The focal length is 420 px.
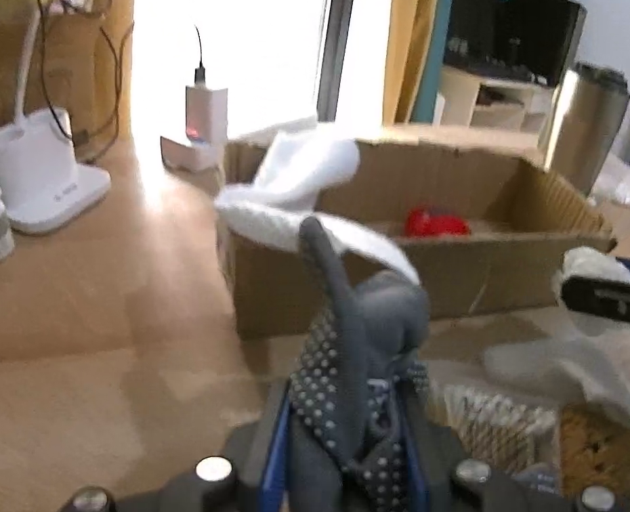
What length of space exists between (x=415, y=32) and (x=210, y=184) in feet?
2.956

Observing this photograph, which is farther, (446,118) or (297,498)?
(446,118)

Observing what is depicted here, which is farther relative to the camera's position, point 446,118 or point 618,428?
point 446,118

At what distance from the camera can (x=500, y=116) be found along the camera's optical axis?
4.888 ft

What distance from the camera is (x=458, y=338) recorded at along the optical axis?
0.241 m

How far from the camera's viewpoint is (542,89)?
4.864ft

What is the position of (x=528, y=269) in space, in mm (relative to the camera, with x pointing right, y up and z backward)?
(130, -6, -232)

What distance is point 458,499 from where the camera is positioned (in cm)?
6.7

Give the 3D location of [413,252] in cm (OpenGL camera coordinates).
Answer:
(4.8, 0.2, -19.9)

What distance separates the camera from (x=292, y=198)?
0.731 ft

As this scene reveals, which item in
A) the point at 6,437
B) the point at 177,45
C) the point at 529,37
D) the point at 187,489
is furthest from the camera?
the point at 529,37

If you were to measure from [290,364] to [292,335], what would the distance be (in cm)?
2.1

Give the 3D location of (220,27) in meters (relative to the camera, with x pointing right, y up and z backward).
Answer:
(-0.303, 0.722, -1.146)

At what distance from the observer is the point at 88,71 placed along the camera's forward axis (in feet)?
1.221

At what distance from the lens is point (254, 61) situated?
125.8 centimetres

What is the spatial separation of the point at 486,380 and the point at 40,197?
0.370 meters

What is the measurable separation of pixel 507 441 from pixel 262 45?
1.353 meters

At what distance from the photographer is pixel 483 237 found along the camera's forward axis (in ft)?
0.669

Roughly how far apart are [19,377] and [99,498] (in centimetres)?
16.9

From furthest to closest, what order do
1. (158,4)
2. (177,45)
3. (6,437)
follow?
(177,45)
(158,4)
(6,437)

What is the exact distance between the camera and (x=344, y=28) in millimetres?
1202

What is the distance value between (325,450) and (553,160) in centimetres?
47.9

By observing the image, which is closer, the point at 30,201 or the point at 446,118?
the point at 30,201
